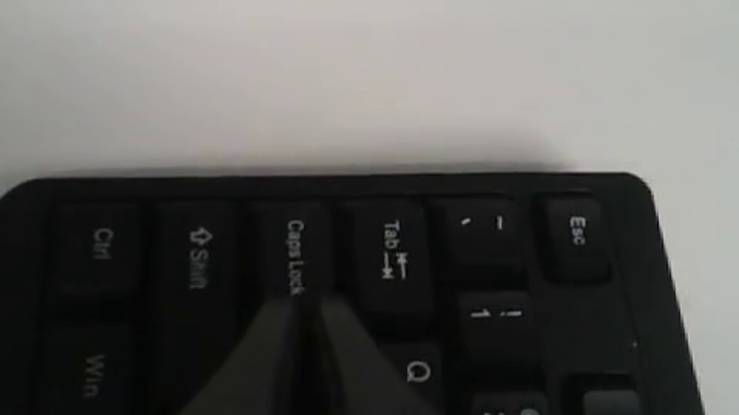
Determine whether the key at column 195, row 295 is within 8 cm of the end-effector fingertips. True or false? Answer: true
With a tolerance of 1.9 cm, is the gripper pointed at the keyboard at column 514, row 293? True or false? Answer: false
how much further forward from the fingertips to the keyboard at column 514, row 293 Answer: 3.0 cm
